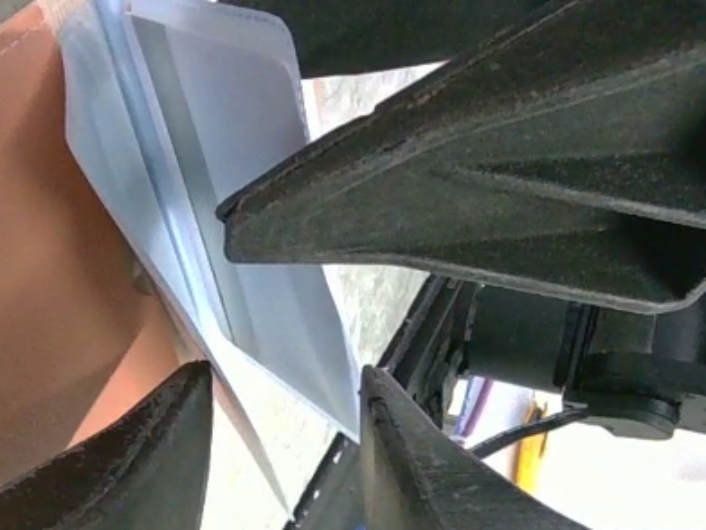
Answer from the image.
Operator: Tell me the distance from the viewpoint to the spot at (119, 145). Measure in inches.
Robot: 6.1 inches
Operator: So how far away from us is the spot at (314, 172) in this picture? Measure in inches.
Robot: 4.4 inches
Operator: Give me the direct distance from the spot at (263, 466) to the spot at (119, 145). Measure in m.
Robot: 0.136 metres
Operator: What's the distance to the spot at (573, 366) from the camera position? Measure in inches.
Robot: 16.3 inches
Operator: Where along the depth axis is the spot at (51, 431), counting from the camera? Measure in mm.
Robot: 154 millimetres
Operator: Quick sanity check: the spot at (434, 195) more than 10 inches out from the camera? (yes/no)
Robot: no
